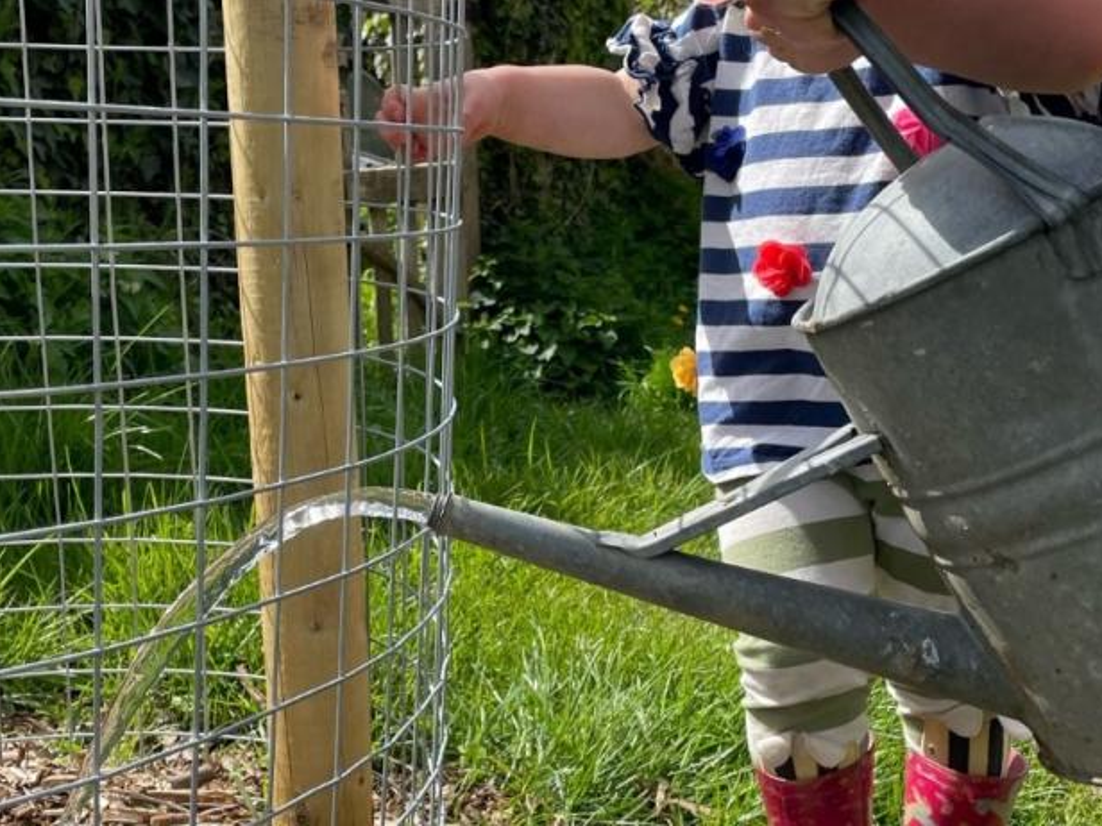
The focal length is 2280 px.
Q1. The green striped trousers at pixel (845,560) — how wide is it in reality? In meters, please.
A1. 0.232m

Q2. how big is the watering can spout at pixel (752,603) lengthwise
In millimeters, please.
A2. 380mm

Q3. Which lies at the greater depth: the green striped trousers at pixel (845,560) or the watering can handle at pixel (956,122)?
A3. The green striped trousers

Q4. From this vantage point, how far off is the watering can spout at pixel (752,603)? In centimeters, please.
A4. 142.4cm

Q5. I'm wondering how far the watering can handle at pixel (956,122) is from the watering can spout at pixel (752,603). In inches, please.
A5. 13.4in

